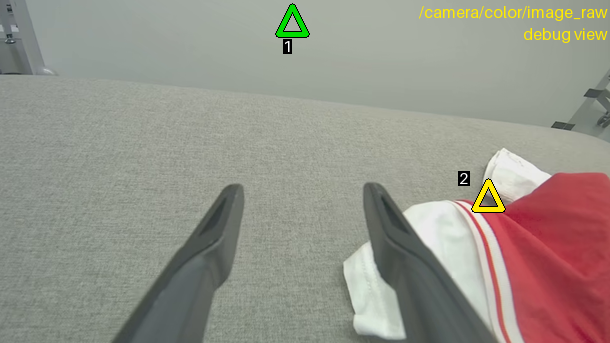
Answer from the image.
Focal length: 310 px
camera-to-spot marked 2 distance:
28.9 cm
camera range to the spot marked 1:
55.7 cm
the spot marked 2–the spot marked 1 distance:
44.5 cm
